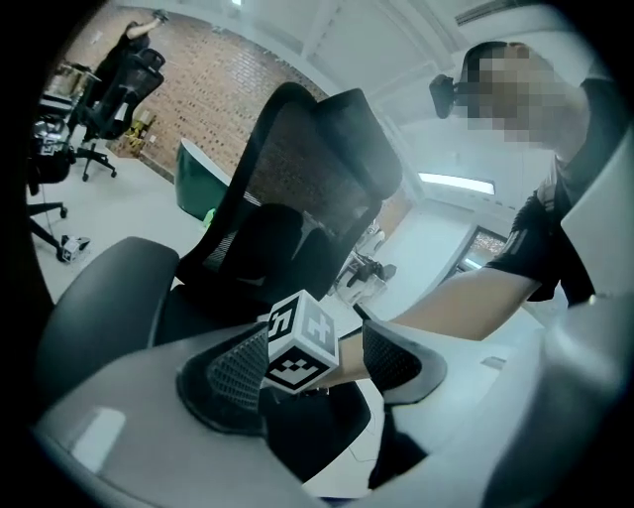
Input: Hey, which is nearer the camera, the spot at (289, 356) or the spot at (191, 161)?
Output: Of the spot at (289, 356) and the spot at (191, 161), the lower depth value goes to the spot at (289, 356).
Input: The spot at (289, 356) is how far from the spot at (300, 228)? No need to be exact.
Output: Between the spot at (300, 228) and the spot at (289, 356), the distance is 33cm.
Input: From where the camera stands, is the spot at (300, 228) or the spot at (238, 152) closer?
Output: Looking at the spot at (300, 228) and the spot at (238, 152), what sits nearer the lens is the spot at (300, 228).
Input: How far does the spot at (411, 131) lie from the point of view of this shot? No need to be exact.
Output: Looking through the camera, the spot at (411, 131) is about 175cm away.
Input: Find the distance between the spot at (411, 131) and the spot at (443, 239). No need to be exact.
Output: Between the spot at (411, 131) and the spot at (443, 239), the distance is 193cm.
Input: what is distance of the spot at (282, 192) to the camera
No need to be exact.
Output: From the lens, the spot at (282, 192) is about 34cm away.
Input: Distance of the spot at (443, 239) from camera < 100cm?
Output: No
